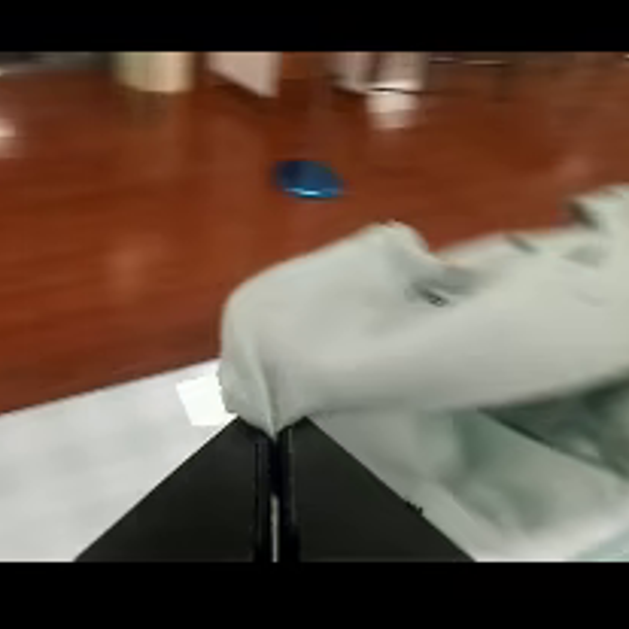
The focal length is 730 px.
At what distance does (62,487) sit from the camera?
711mm

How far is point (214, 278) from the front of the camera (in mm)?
981

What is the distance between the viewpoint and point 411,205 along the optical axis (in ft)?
4.016

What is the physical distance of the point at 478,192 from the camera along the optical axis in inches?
51.29

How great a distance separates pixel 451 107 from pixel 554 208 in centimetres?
35.9

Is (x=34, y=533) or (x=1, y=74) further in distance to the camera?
(x=1, y=74)

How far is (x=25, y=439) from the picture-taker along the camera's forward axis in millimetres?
738

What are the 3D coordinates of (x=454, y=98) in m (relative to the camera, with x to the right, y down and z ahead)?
(0.299, -0.463, 1.581)

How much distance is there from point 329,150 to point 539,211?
38.4 centimetres

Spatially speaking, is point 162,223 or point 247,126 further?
point 247,126

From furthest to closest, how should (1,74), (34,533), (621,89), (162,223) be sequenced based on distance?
(621,89) → (1,74) → (162,223) → (34,533)

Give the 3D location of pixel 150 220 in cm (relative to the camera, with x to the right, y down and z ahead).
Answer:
(-23.6, -13.6, 104.3)

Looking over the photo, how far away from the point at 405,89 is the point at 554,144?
0.327 metres

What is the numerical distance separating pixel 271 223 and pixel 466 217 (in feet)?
1.133

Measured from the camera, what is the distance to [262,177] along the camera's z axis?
1189mm

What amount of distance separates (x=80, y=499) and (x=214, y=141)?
0.717 meters

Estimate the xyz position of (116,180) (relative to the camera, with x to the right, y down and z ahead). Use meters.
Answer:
(-0.298, -0.203, 1.094)

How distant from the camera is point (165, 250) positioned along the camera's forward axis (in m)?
1.000

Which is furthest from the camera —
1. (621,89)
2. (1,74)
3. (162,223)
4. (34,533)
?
(621,89)

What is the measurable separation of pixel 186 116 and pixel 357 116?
33.9 cm

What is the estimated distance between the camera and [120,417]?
783 millimetres

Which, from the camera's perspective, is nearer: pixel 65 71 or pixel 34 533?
pixel 34 533

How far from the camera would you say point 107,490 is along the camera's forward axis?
2.363 feet
